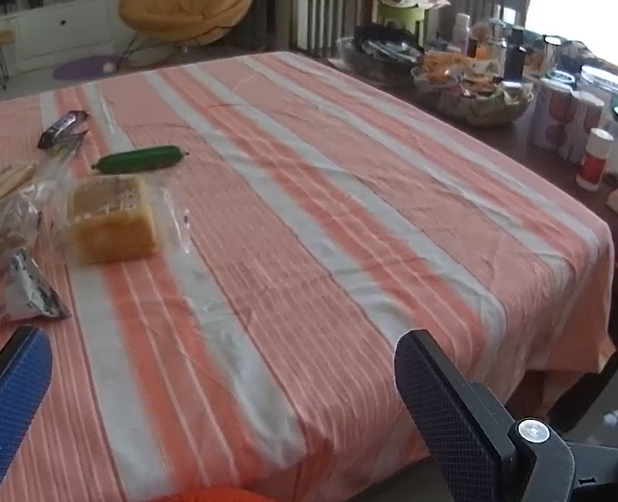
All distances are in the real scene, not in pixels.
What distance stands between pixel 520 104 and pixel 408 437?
0.705 m

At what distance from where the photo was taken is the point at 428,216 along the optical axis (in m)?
0.445

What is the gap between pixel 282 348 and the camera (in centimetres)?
30.8

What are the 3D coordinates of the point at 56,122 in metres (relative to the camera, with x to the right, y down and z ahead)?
(-0.332, -0.170, 0.536)

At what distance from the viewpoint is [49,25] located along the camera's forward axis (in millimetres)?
2287

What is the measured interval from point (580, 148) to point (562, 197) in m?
0.298

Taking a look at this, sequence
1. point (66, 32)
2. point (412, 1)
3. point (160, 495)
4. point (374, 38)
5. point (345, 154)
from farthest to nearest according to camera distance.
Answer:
point (66, 32), point (412, 1), point (374, 38), point (345, 154), point (160, 495)

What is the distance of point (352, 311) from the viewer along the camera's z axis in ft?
1.115

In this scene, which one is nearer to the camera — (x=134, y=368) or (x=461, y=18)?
(x=134, y=368)

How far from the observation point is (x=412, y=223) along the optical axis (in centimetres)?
43.5

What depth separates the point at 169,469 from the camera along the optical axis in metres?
0.229

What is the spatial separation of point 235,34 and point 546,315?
267.5cm

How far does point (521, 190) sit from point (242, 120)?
370 mm

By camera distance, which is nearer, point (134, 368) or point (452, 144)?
point (134, 368)

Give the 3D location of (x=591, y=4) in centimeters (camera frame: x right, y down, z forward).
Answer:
(198.8, -152.2, 236.4)

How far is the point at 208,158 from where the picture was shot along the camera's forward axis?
509mm

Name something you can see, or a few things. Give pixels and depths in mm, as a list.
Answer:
- bread [114, 217]: 333 mm

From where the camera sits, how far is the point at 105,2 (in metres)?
2.424
